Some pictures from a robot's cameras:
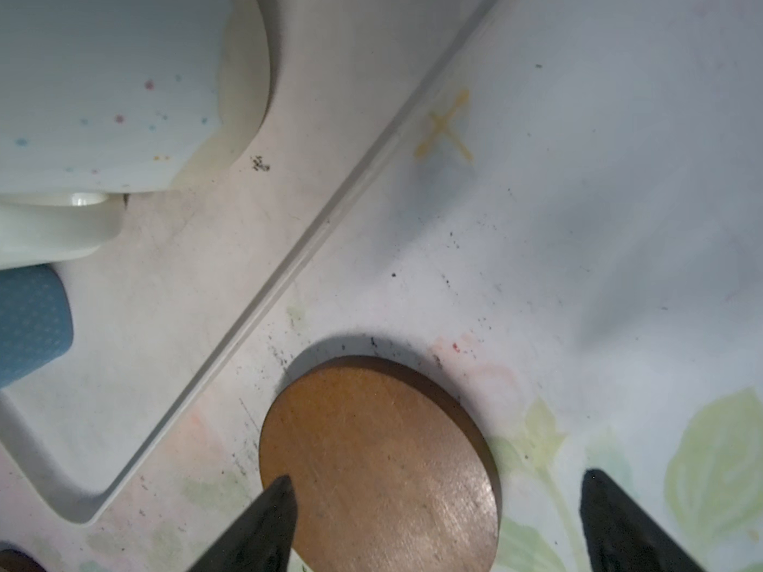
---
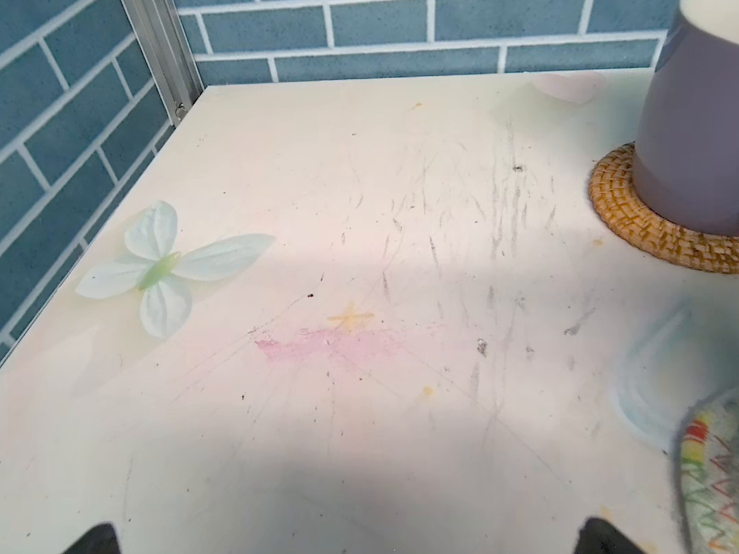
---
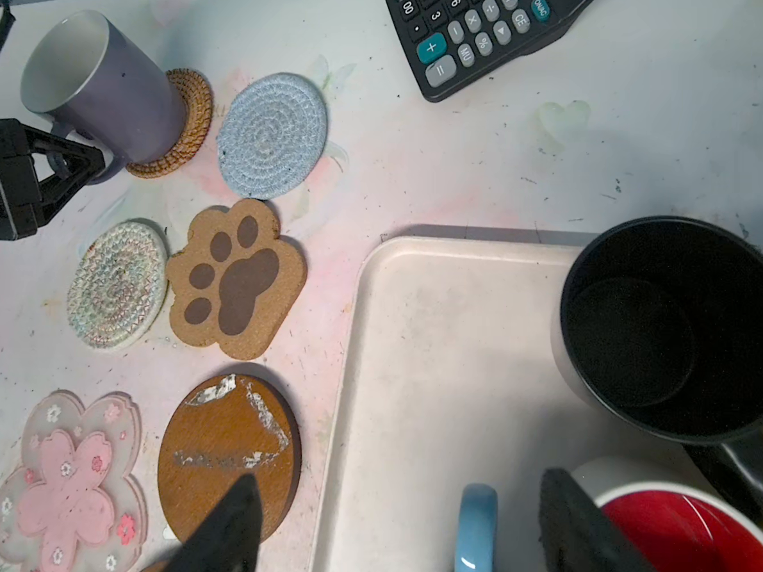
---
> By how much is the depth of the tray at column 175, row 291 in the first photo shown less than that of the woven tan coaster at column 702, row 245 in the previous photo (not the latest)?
61 mm
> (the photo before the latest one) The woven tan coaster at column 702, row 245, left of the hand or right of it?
right
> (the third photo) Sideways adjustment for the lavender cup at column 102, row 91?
210 mm to the left
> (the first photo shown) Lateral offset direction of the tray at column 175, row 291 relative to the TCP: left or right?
left
